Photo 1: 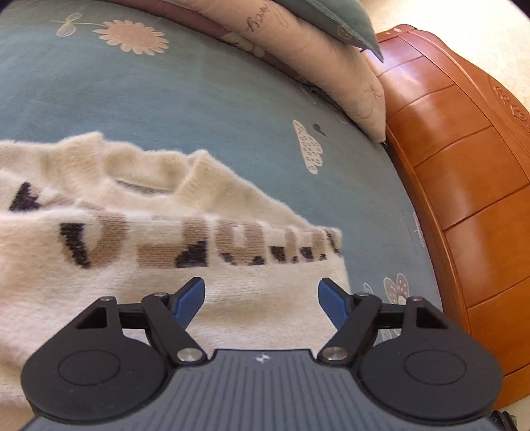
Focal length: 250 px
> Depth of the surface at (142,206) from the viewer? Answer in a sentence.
The camera's distance to the surface at (142,206) comes out to 18.6 centimeters.
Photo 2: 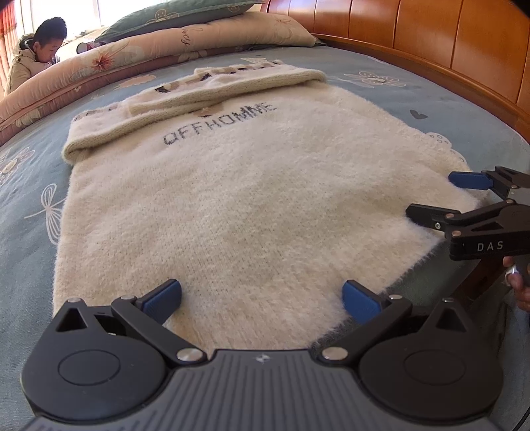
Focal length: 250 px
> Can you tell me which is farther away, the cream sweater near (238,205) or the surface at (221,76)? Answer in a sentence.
As for the cream sweater near (238,205) and the surface at (221,76), the farther away is the surface at (221,76).
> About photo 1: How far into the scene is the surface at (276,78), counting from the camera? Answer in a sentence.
The camera depth at the surface at (276,78) is 52.6 centimeters.
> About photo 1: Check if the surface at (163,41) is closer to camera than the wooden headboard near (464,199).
yes
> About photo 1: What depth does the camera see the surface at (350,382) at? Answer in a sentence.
From the lens, the surface at (350,382) is about 4.9 centimeters away.
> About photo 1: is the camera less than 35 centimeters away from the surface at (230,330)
yes
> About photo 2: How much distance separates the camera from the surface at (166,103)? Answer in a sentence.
The distance from the camera to the surface at (166,103) is 32.4 centimeters.
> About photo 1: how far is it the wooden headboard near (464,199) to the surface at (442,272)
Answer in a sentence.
The estimated distance from the surface at (442,272) to the wooden headboard near (464,199) is 24.5 centimeters.
